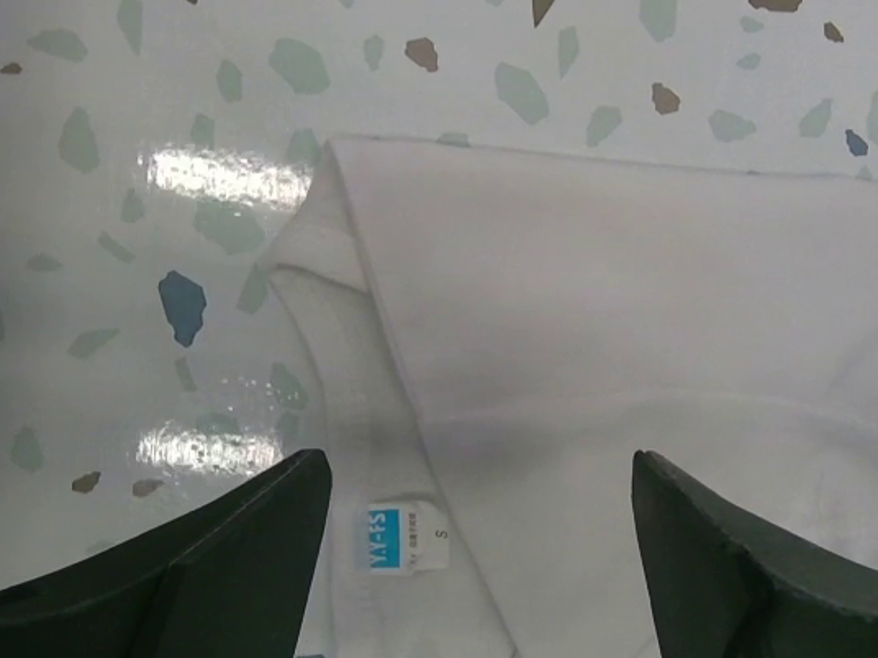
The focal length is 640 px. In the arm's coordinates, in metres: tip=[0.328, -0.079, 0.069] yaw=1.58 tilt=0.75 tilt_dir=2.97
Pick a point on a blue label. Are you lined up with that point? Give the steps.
Blue label: pixel (384, 521)
Spot straight below the gripper: (454, 414)
Gap right in the picture ≈ -0.022 m
Gap up in the picture ≈ -0.035 m
Picture right, in the arm's axes = (cos(yaw), sin(yaw)) = (cos(1.58), sin(1.58)) = (-0.009, 1.000)
Picture up, in the arm's axes = (-sin(yaw), cos(yaw)) = (-1.000, -0.009)
Move = gap right * picture right + gap up * picture up = -0.022 * (-0.009, 1.000) + (-0.035) * (-1.000, -0.009) = (0.035, -0.022) m
Target = tip + move = (0.328, -0.079) + (0.035, -0.022) = (0.363, -0.101) m
Length of the move = sqrt(0.035^2 + (-0.022)^2) = 0.041 m
Lined up (within 0.02 m)? 0.041 >= 0.02, so no
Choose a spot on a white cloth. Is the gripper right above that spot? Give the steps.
White cloth: pixel (806, 338)
Spot straight below the gripper: (454, 414)
Gap right in the picture ≈ 0.127 m
Gap up in the picture ≈ 0.024 m
Picture right, in the arm's axes = (cos(yaw), sin(yaw)) = (cos(1.58), sin(1.58)) = (-0.009, 1.000)
Picture up, in the arm's axes = (-sin(yaw), cos(yaw)) = (-1.000, -0.009)
Move = gap right * picture right + gap up * picture up = 0.127 * (-0.009, 1.000) + 0.024 * (-1.000, -0.009) = (-0.025, 0.127) m
Target = tip + move = (0.328, -0.079) + (-0.025, 0.127) = (0.303, 0.048) m
Length of the move = sqrt((-0.025)^2 + 0.127^2) = 0.129 m
Lined up (within 0.02 m)? 0.129 >= 0.02, so no
